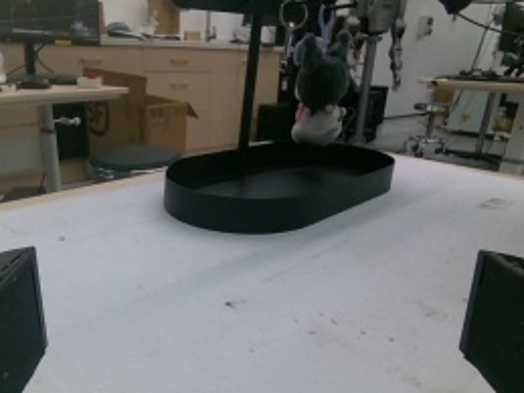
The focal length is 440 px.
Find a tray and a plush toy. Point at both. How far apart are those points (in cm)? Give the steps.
Tray: at (276, 183), depth: about 49.5 cm
Plush toy: at (322, 75), depth: about 48.7 cm
Gap across the image: about 12.9 cm
Depth gap = 49.5 - 48.7 = 0.8 cm
Distance = sqrt(gap across the image^2 + depth gap^2) = sqrt(12.9^2 + 0.8^2) = 12.9 cm
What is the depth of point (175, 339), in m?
0.226
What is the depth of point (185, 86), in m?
2.833
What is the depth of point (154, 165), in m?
1.360
